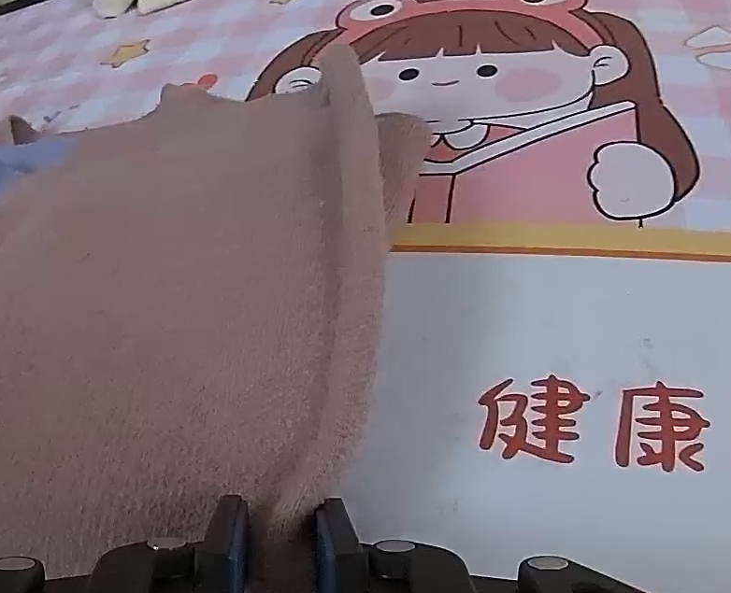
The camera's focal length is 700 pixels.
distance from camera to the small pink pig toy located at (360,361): not in this picture
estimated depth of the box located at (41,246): box not visible
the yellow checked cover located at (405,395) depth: yellow checked cover not visible
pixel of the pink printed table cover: (715,307)
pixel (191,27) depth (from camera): 0.429m
